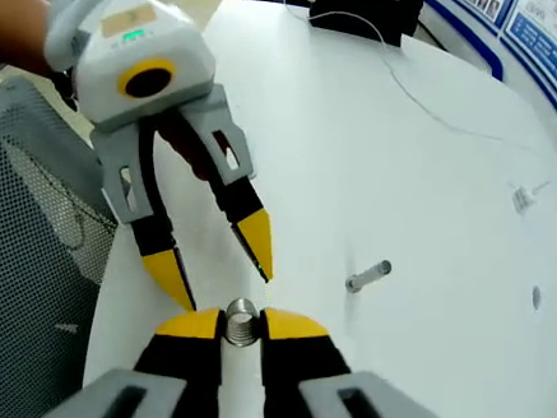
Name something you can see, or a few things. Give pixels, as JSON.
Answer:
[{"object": "small metal spring", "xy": [238, 320]}]

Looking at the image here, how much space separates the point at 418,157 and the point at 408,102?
0.415 ft

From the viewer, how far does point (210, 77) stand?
13.0 cm

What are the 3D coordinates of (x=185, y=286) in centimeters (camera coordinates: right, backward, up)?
(-5.5, -15.3, -4.8)

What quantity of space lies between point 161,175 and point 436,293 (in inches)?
12.78

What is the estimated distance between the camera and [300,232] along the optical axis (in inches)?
10.14

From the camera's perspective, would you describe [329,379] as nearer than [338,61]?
Yes

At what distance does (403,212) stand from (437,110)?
0.263 meters

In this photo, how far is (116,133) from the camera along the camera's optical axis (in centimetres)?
13.3

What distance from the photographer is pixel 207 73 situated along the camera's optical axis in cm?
12.3

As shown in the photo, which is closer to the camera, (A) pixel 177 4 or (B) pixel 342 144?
(B) pixel 342 144

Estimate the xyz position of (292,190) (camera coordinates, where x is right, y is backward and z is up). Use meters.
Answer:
(0.015, -0.278, 0.019)

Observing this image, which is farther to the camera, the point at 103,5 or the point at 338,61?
the point at 338,61

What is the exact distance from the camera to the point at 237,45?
39.8cm

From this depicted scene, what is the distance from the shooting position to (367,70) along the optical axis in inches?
16.57

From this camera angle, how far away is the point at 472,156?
1.213 ft

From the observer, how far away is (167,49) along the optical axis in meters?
0.090

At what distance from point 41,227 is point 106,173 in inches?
3.97
